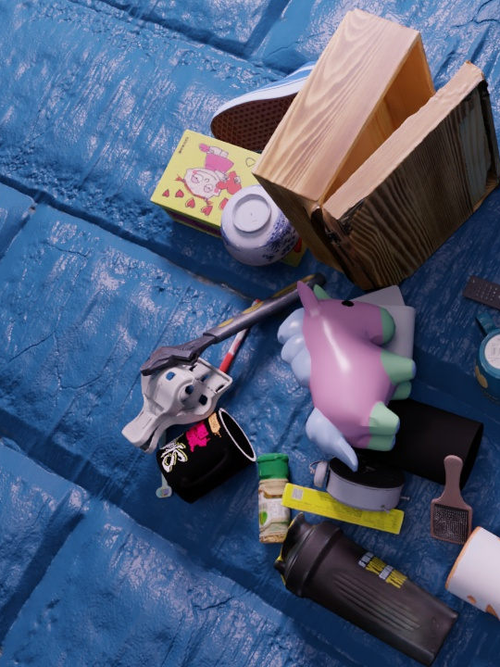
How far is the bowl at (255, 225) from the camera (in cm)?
110.8
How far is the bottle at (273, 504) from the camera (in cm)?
108.1
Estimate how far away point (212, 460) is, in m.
1.036
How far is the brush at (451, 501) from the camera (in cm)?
99.6
